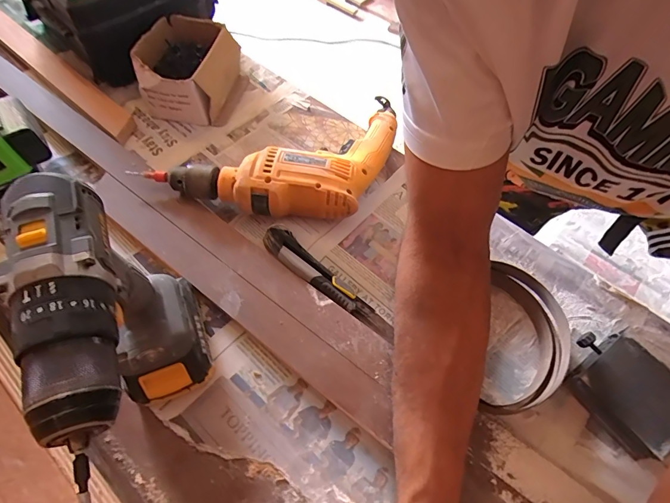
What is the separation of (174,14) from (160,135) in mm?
186

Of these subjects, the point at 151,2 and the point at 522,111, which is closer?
the point at 522,111

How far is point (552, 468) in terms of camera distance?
13.49 inches

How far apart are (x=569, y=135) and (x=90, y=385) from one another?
335 millimetres

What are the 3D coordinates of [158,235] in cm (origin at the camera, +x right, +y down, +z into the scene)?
(-20.4, -1.9, 43.7)

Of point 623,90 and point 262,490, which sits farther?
point 262,490

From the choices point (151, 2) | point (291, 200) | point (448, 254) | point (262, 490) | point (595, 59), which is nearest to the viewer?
point (595, 59)

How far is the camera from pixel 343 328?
1.314 feet

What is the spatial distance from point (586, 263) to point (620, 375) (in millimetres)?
493

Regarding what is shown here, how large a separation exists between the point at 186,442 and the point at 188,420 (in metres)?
0.019

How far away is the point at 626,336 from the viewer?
391 millimetres

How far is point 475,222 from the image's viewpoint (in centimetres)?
28.6

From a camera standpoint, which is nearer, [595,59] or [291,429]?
[595,59]

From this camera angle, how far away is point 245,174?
0.435m

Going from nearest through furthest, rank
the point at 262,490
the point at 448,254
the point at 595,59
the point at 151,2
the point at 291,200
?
the point at 595,59 < the point at 448,254 < the point at 262,490 < the point at 291,200 < the point at 151,2

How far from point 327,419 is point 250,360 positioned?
0.100 m

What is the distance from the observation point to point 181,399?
37.4 cm

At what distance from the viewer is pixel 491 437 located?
35.4cm

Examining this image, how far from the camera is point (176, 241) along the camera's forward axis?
437 millimetres

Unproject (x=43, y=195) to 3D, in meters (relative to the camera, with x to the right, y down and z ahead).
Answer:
(-0.173, -0.033, 0.225)

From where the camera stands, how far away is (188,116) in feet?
1.799

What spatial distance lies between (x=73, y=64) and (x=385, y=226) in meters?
0.531

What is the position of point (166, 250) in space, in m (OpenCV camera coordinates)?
(-0.192, -0.002, 0.432)
